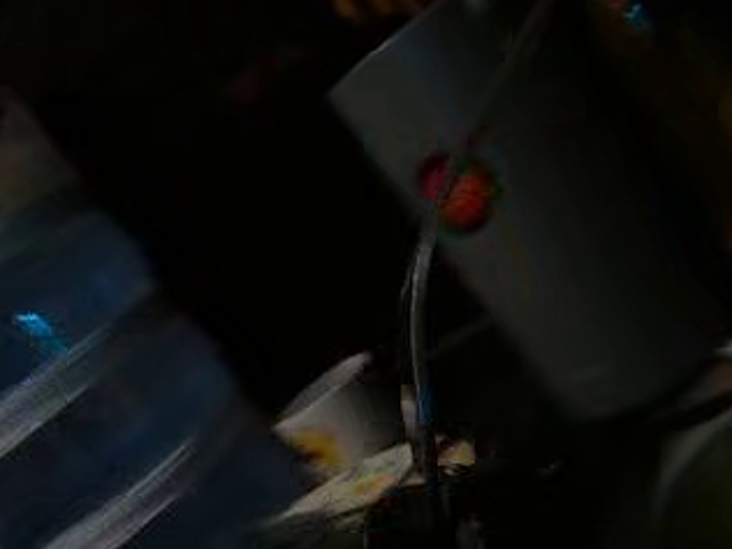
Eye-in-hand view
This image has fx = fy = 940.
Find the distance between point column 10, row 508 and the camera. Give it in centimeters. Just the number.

65.6

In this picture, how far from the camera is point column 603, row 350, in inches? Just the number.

19.9

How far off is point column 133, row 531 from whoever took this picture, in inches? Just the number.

24.9

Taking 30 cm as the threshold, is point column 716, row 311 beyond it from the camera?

yes

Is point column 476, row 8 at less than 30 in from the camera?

yes

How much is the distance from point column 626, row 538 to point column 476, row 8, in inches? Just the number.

10.6

